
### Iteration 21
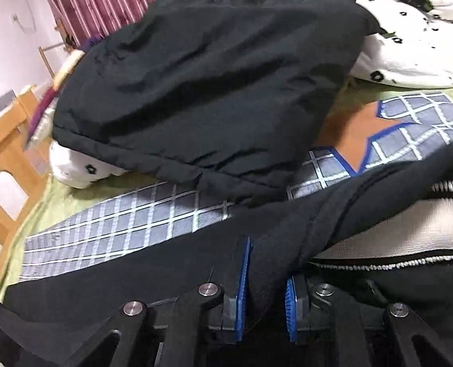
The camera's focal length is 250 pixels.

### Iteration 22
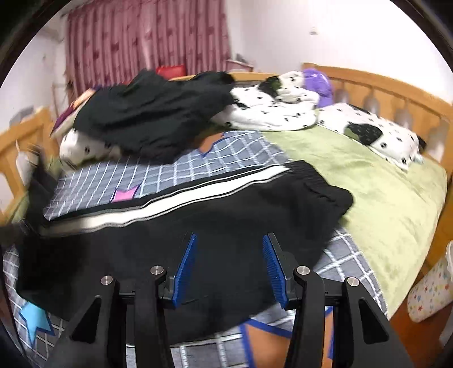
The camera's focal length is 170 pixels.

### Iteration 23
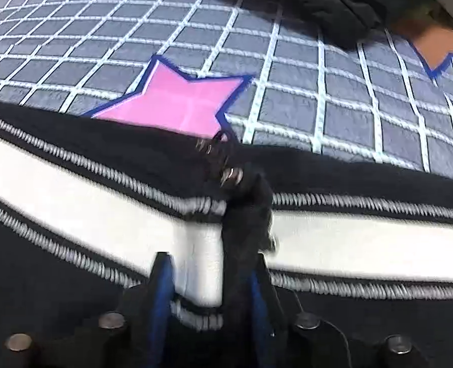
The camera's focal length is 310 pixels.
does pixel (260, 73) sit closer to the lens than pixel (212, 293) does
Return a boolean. False
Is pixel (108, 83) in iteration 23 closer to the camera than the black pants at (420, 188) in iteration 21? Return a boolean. False
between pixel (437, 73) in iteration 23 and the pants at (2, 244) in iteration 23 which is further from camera Pixel (437, 73) in iteration 23
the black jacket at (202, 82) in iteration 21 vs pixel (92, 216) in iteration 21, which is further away Pixel (92, 216) in iteration 21
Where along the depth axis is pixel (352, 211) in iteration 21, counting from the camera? Around 96 mm
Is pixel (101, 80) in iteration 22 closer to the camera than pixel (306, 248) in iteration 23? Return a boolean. False
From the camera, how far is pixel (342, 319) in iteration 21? Around 58 mm
